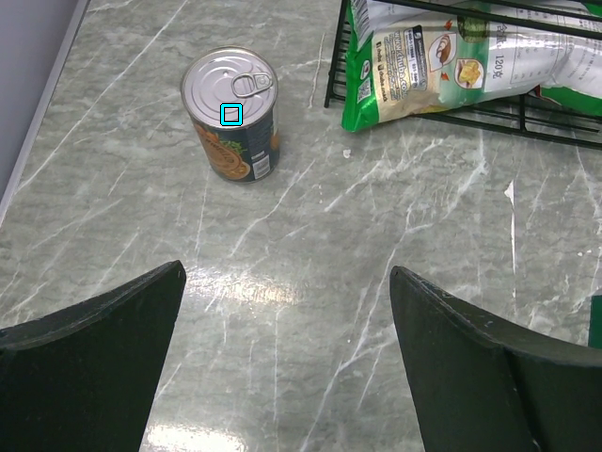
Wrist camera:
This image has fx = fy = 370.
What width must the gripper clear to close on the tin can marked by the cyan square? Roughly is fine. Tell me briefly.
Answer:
Looks like 7 cm.
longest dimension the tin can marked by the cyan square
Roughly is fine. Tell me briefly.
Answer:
It's 12 cm long.
